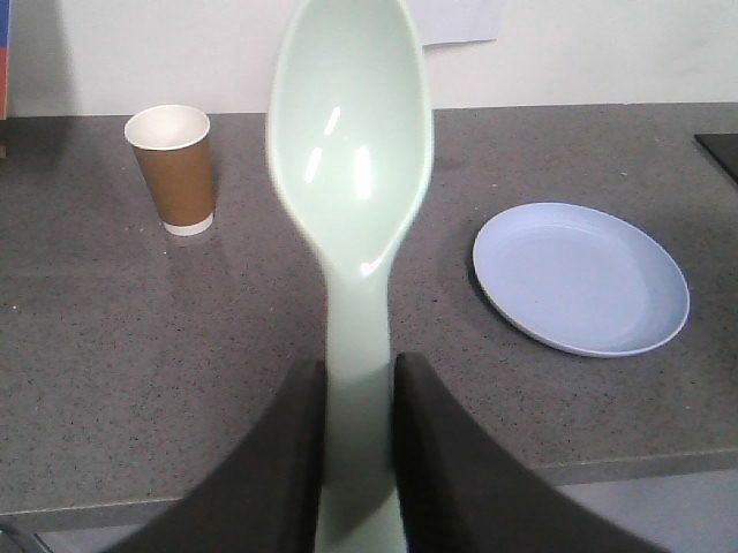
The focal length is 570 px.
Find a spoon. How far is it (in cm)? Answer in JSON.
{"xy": [349, 120], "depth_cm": 14.7}
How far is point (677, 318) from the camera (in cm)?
57.6
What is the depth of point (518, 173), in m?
0.79
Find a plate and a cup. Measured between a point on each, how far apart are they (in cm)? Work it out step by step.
Plate: at (580, 279), depth ≈ 63.7 cm
Cup: at (167, 135), depth ≈ 64.0 cm
Difference across the image ≈ 48.9 cm
Depth difference = 64.0 - 63.7 = 0.3 cm
Straight-line distance = √(difference across the image² + depth difference²) = √(48.9² + 0.3²) = 48.9 cm
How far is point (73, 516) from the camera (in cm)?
45.4
